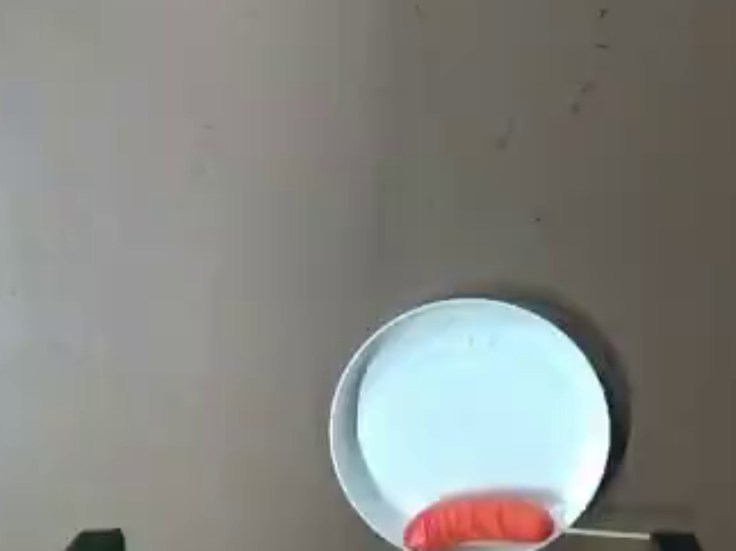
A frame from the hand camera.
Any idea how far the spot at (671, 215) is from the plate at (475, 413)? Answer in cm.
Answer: My estimate is 18.4 cm.
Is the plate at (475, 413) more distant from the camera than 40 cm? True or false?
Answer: True.
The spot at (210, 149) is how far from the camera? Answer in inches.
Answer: Somewhere near 23.0 in.
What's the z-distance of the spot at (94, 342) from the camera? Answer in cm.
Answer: Its depth is about 61.7 cm.
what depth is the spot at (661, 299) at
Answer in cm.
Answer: The spot at (661, 299) sits about 56.7 cm away.
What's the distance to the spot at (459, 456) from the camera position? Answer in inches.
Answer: It's roughly 23.5 in from the lens.
